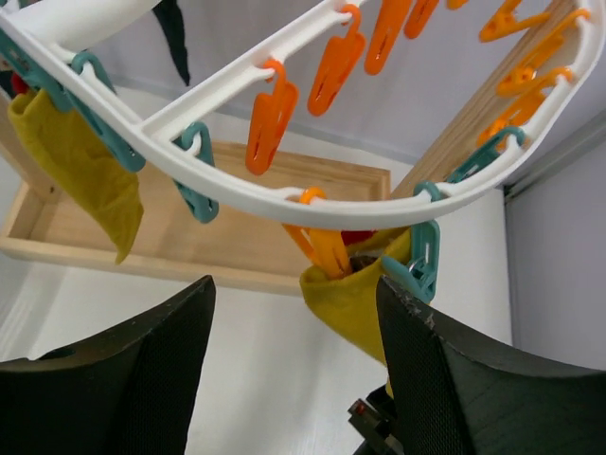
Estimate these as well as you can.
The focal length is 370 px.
Depth of point x=217, y=155 from the viewer in millimeters?
Answer: 635 mm
Would you say point x=398, y=216 is behind point x=435, y=366, depth-wise, from the camera's view?
Answer: yes
is point x=219, y=85 further away than 91 mm from cam
Answer: yes
Need the closer of point x=567, y=107 and point x=434, y=426 to the camera.
Answer: point x=434, y=426
